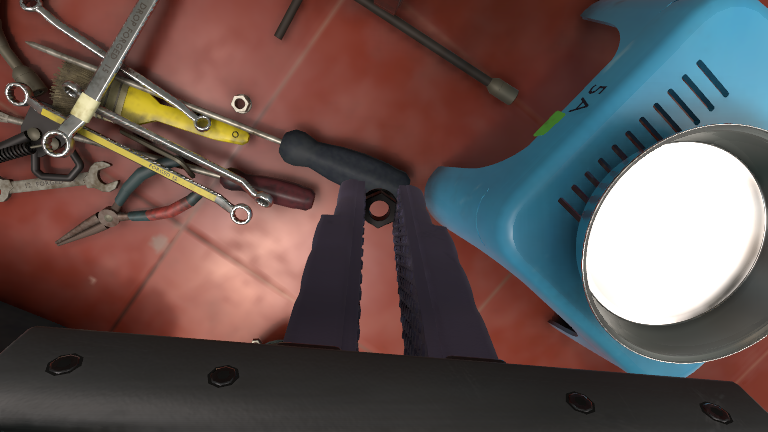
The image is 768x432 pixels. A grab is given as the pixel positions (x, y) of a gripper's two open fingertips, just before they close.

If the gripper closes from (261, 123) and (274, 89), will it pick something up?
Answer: No

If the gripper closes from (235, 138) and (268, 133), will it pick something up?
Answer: No

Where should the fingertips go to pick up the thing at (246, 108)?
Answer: [[242, 123], [243, 82]]

